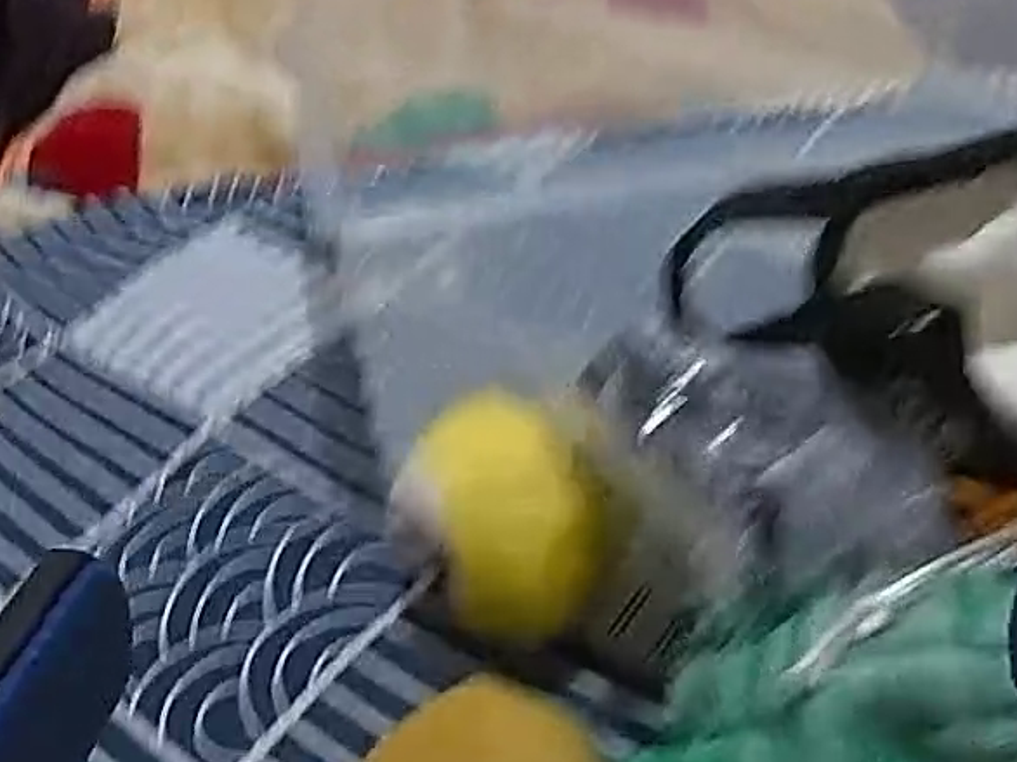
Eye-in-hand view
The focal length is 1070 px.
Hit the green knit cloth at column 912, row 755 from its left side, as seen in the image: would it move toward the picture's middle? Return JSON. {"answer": "no"}
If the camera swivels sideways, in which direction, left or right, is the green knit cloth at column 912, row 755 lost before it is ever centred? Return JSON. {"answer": "left"}
